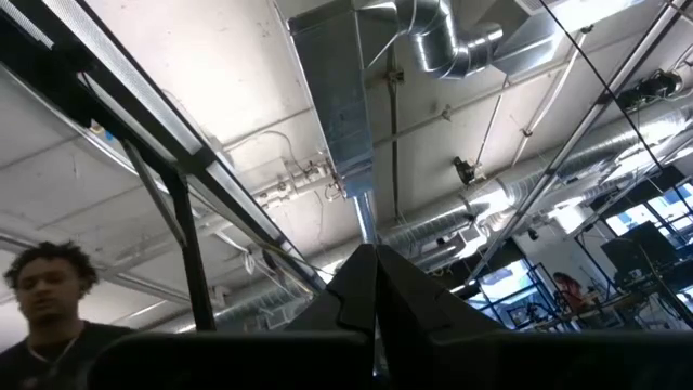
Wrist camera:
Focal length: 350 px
**How far away does the spot at (447, 293) sit from the point where this was shot?**
around 0.07m

**what is distance between the spot at (472, 29) and the spot at (259, 96)**
around 1.14m

**Where along the depth axis is the spot at (304, 234), counting from the camera?**
around 2.86m

**Compute the depth of the spot at (448, 134) in camera coordinates.**
around 2.58m

**Tell me the distance from the camera to the spot at (497, 90).**
around 2.40m

